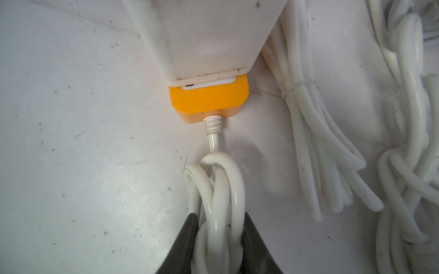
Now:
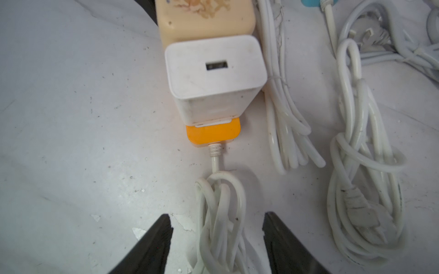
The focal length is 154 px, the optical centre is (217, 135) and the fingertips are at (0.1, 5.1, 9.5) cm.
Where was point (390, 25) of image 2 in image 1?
out of view
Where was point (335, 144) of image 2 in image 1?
[388, 168]
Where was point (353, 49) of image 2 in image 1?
[416, 29]
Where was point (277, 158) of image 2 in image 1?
[311, 192]
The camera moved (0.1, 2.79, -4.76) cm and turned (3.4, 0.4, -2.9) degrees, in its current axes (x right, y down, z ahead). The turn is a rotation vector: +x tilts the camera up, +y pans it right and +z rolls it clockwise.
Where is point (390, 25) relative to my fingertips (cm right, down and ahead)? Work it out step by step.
Match in image 1: out of view, so can't triangulate
Estimated depth ≈ 17.0 cm
Right of the camera ≈ 19.3 cm
Down from the camera ≈ -11.3 cm
From the fingertips = (right, down, depth) - fingertips = (19.3, -11.3, 17.0) - (0.1, 5.1, 9.5) = (19.2, -16.4, 7.5) cm
Between the fingers? no
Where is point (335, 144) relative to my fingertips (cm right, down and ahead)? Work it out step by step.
Match in image 1: (388, 168)
Lens distortion: small
With the camera's turn undone = (388, 168) rotated by (-3.4, -0.4, 2.9) degrees = (386, 186)
Parallax in x = 386 - 335 = 51 px
Pixels from centre = 386 - 217 = 169 px
Depth = (focal length × move right - pixels from centre × move ahead) / parallax = (154 × 0.1 - 169 × (-4.76)) / 51 = (15.4 - (-804.44)) / 51 = 819.84 / 51 = 16.1 cm
Right of the camera = (x - centre x) × depth / focal length = (335 - 217) × 16.1 / 154 = 12.3 cm
Down from the camera = (y - centre y) × depth / focal length = (144 - 135) × 16.1 / 154 = 0.9 cm
From the fingertips = (right, down, depth) - fingertips = (12.3, 0.9, 16.1) - (0.1, 5.1, 9.5) = (12.2, -4.2, 6.6) cm
Between the fingers? no
